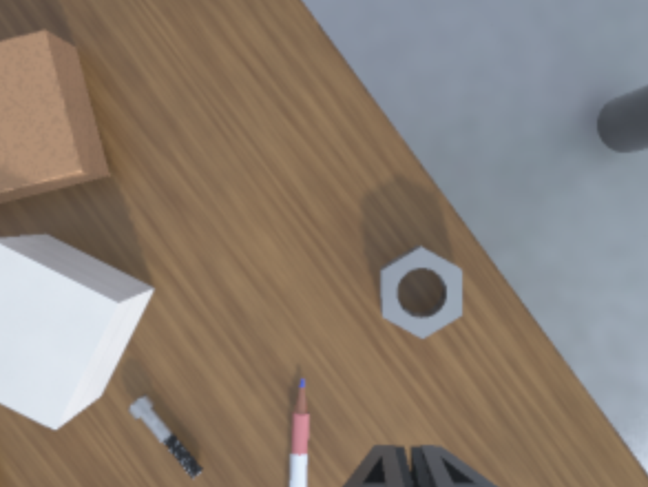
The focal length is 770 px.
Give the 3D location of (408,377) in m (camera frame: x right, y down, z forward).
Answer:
(0.043, 0.068, 0.392)

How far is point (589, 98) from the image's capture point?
1.197 m

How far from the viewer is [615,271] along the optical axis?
120.9cm

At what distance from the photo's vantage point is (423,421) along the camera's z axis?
1.287 feet

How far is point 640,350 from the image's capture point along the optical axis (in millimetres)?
1213

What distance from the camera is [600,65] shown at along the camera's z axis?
1194 millimetres

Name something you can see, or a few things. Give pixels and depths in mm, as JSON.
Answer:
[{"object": "bolt", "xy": [164, 434], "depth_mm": 387}, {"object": "nut", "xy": [432, 315], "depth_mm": 370}, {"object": "pen", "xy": [297, 470], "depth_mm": 388}, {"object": "block", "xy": [40, 326], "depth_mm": 335}]

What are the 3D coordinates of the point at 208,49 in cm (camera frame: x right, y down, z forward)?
(-5.7, -9.7, 38.7)

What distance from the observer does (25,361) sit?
33.6cm

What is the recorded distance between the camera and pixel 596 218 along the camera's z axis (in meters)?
1.206

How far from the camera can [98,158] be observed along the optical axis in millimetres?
380
